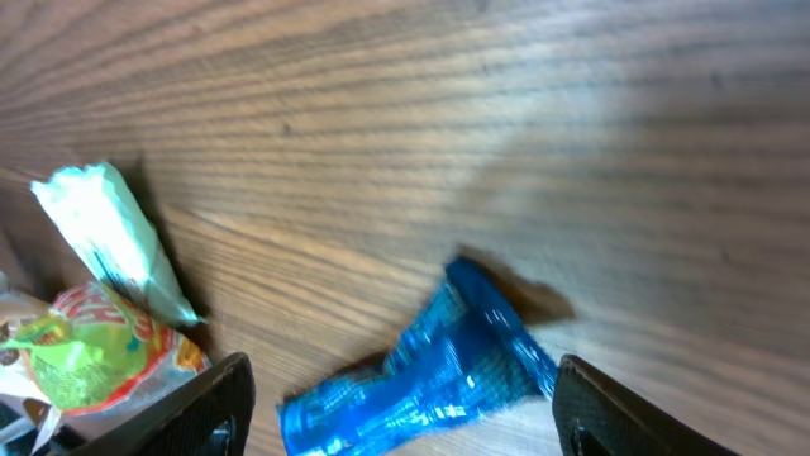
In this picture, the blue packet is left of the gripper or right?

right

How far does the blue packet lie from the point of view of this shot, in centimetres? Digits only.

15.8

